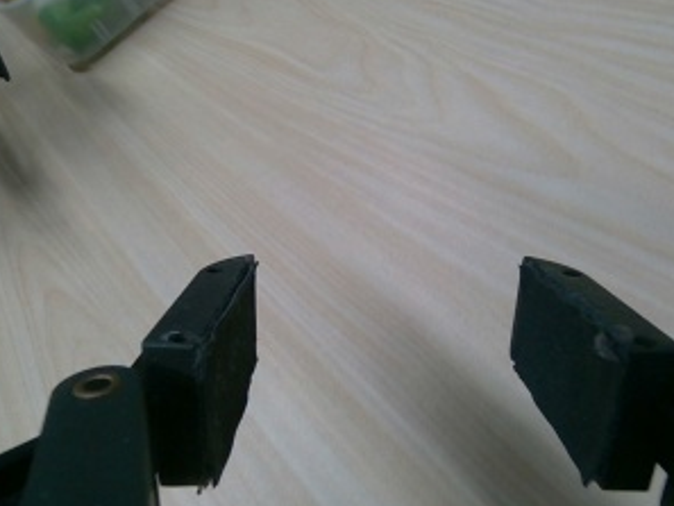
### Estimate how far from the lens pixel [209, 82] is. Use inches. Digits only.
10.3

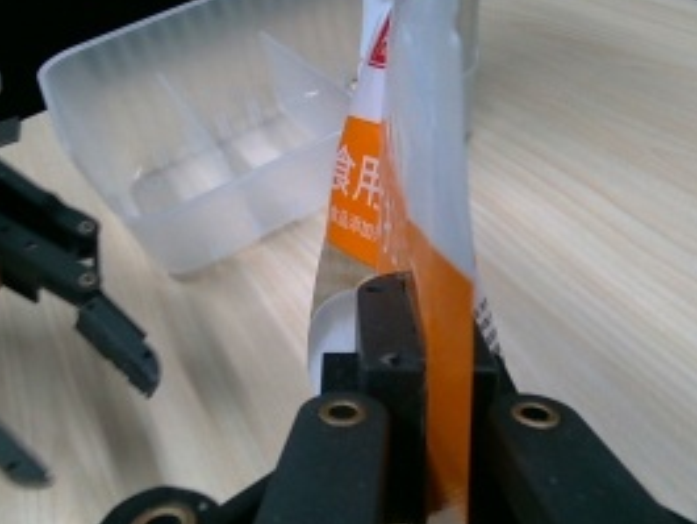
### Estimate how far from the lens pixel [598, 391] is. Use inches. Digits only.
9.1

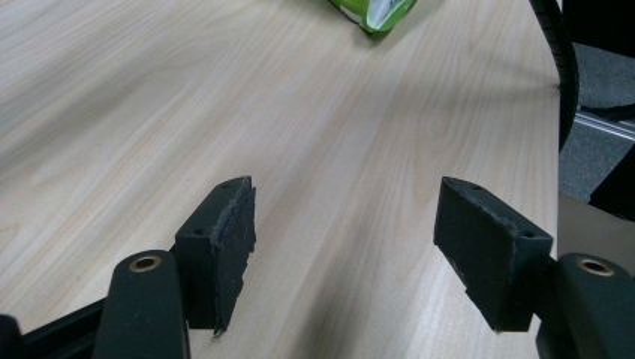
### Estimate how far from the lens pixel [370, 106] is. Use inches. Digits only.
8.2

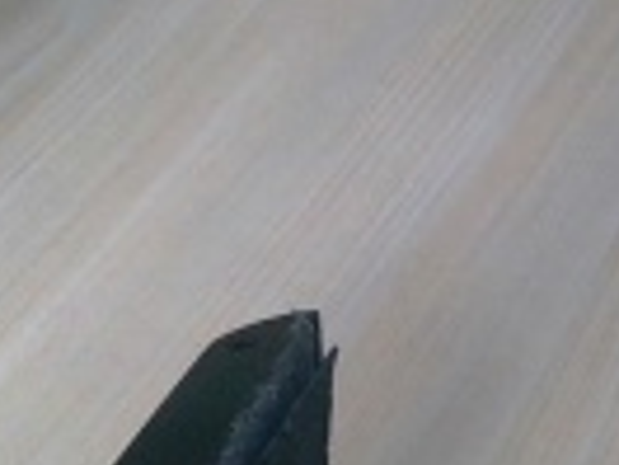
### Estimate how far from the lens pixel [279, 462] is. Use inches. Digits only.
3.2

